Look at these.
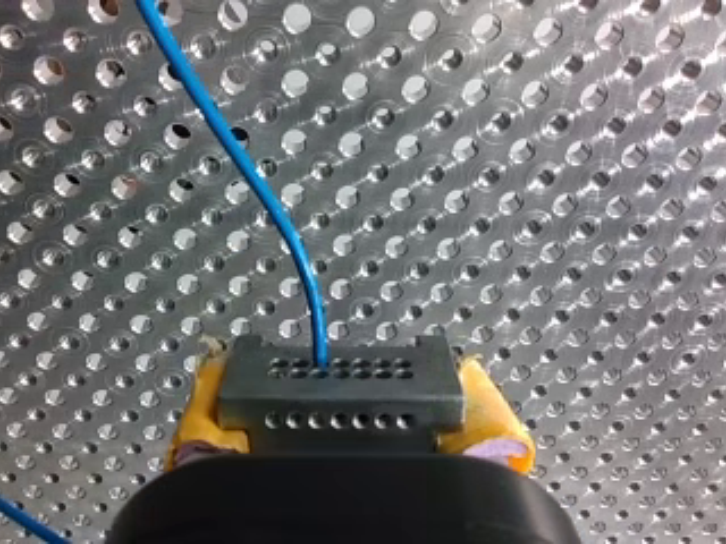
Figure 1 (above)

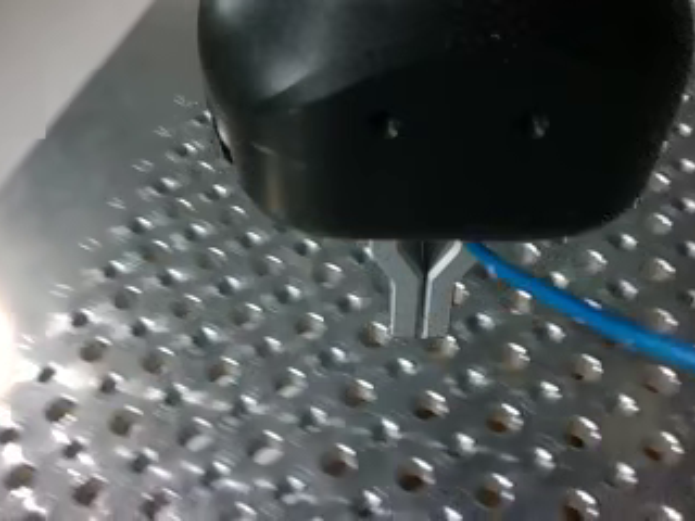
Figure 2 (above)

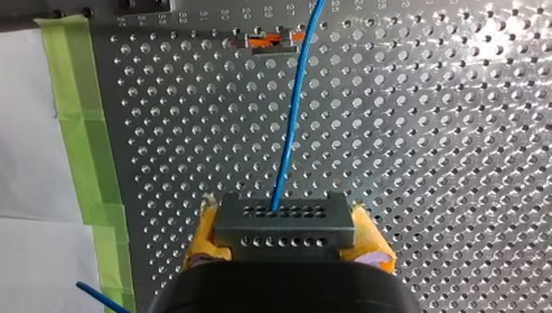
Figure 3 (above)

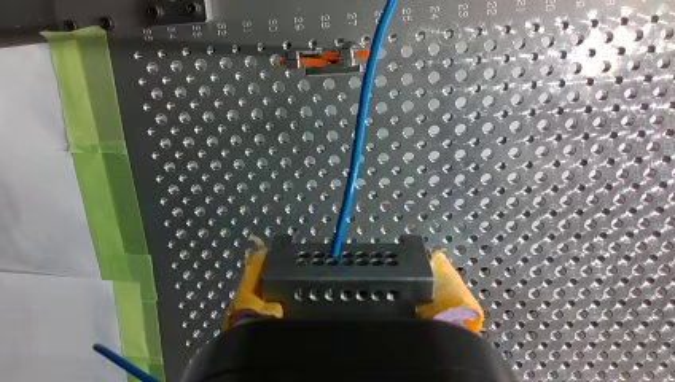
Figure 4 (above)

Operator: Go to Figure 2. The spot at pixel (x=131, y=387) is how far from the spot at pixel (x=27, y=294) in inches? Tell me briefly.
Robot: It comes to 2.2 inches.
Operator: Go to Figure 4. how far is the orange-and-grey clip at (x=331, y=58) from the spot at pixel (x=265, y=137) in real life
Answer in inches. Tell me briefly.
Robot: The distance is about 7.3 inches.
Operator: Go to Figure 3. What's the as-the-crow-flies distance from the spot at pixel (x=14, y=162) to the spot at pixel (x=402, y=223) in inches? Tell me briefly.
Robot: About 16.6 inches.
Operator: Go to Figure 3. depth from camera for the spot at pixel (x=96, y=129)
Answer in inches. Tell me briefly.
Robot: I'd estimate 16.0 inches.
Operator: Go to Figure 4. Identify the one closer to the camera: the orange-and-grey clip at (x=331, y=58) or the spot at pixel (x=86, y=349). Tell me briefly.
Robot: The orange-and-grey clip at (x=331, y=58), it seems.
